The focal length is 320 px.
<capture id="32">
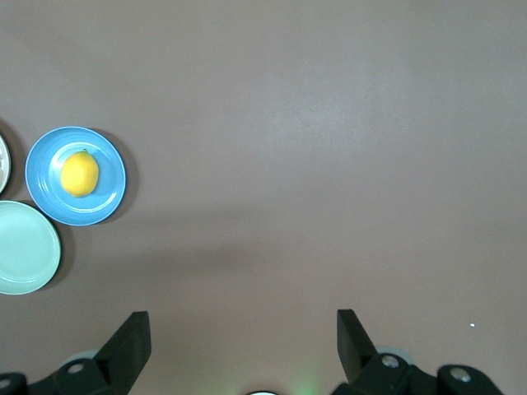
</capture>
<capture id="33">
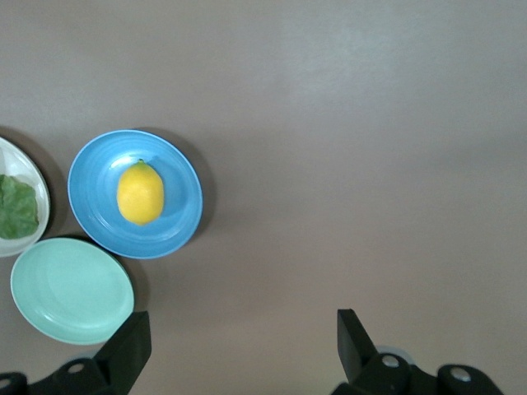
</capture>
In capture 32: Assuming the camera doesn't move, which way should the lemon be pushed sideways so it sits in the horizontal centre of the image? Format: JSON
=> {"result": "right"}
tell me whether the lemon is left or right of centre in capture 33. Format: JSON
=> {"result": "left"}
